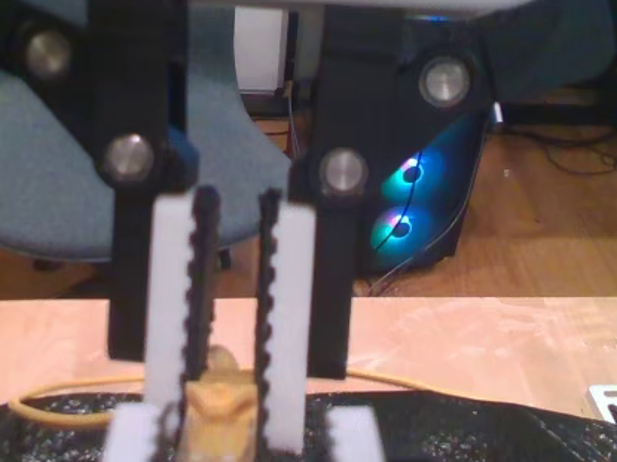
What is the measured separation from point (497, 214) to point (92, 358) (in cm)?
177.8

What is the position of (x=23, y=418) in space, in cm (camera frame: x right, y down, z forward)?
(-17.1, 11.2, 53.7)

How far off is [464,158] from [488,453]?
139.1 cm

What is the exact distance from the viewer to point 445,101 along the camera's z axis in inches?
5.30

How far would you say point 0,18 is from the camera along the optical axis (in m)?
0.128

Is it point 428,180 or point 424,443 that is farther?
point 428,180

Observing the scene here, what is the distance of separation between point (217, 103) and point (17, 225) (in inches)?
18.69

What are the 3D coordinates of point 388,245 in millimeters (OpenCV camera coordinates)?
(175, 32, 1994)

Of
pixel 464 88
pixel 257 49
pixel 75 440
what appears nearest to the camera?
pixel 464 88

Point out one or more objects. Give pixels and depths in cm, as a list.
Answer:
- chair (34, 176): 132.1 cm

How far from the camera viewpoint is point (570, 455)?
0.569 metres

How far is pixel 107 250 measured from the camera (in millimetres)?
1231

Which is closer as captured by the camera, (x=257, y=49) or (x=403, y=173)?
(x=403, y=173)

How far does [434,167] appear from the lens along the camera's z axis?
1895mm

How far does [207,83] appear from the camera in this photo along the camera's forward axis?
1624 millimetres

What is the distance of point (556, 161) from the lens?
2580 mm

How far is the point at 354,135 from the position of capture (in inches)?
5.14

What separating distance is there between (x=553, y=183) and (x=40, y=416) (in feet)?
6.984
